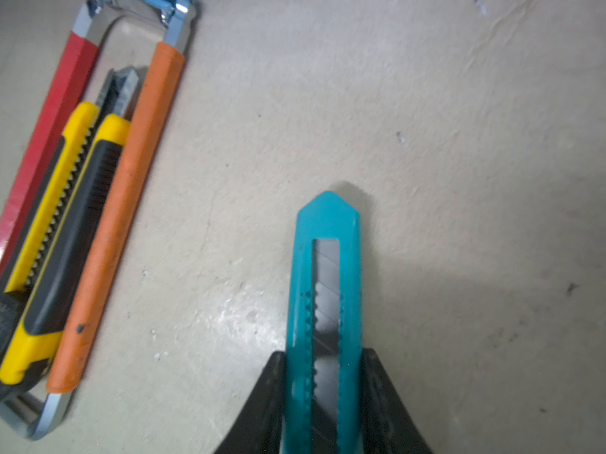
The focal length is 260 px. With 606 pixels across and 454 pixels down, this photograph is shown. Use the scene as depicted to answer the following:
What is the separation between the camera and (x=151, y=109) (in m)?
0.118

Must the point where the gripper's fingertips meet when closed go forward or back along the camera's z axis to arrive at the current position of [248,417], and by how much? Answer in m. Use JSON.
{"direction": "back", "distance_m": 0.028}

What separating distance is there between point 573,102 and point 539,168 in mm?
24

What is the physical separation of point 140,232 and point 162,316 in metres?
0.039

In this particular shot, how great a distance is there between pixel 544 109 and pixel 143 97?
0.160 m

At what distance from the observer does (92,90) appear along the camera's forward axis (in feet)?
0.462

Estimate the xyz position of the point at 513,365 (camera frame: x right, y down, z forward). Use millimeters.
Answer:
(74, 45, 84)

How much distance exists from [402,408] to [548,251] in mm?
71

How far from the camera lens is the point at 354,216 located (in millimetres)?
89

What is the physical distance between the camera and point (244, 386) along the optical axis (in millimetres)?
112

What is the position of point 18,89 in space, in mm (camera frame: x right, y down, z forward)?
(-158, -73, 157)

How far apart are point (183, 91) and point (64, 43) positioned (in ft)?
0.270

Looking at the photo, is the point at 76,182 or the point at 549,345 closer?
the point at 549,345

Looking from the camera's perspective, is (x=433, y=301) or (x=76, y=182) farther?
(x=76, y=182)

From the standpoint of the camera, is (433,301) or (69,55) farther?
(69,55)

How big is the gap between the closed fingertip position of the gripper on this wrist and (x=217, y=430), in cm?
5.7

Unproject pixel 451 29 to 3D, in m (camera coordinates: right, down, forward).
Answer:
(0.057, -0.071, 0.092)

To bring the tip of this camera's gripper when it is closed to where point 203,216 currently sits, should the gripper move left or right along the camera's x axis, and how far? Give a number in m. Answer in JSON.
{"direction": "left", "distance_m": 0.051}

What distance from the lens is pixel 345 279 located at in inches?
3.45

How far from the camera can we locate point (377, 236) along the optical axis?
98 millimetres

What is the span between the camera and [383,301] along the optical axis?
0.318 ft

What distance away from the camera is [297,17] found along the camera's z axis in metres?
0.110

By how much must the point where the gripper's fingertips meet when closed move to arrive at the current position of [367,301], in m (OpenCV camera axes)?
(0.019, -0.022, 0.004)

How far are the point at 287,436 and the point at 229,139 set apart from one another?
109 mm

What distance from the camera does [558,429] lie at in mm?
80
